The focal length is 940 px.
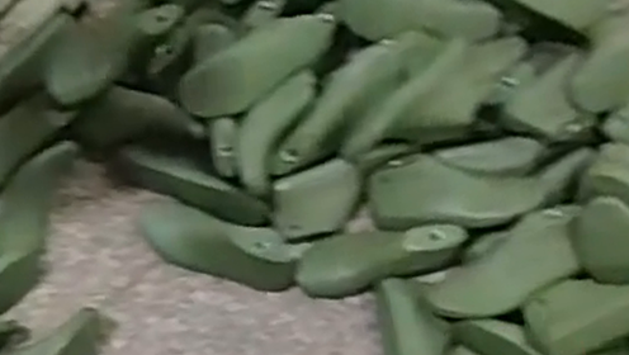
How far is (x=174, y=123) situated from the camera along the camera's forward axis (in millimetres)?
1127

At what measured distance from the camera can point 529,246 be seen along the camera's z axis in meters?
1.101

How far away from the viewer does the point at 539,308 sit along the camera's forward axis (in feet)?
3.583

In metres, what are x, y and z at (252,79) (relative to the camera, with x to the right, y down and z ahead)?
(-0.076, -0.119, 1.153)

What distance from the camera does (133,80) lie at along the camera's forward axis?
1.181m

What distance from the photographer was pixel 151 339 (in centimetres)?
109.9

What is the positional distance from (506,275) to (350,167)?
8.53 inches

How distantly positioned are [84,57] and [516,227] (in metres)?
0.547

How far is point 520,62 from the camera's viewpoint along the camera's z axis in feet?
3.954

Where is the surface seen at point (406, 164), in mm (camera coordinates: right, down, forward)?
(108, -15, 1169)

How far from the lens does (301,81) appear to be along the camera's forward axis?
1159mm

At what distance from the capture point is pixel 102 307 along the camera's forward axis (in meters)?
1.105

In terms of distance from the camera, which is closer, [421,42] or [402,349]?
[402,349]

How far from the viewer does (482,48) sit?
3.912 ft

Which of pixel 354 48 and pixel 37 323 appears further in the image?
pixel 354 48

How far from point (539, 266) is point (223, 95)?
0.413 metres

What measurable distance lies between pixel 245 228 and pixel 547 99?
37.9cm

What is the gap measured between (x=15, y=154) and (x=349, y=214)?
16.39 inches

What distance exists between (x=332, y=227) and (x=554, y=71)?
314 millimetres

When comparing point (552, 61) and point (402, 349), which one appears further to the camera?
point (552, 61)

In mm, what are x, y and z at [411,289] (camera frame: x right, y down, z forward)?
(109, 129, 1093)
